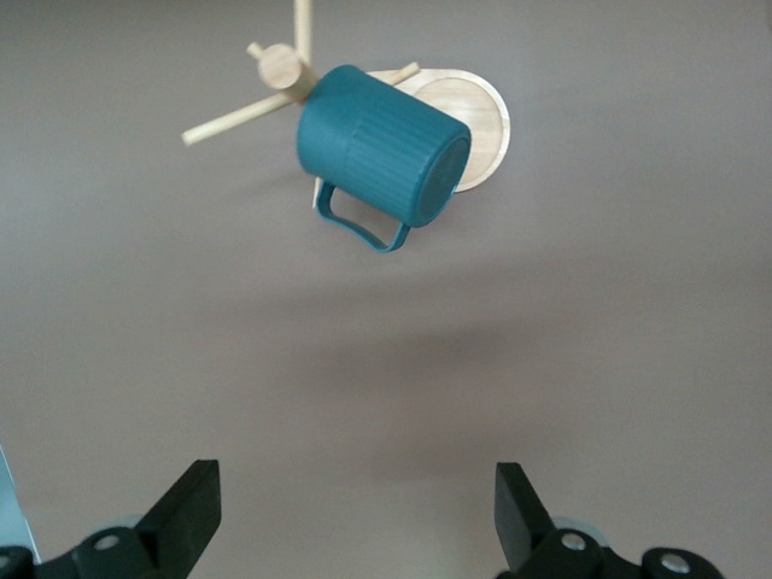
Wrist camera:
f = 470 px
the cup separation from fingertips ... 8.5 inches
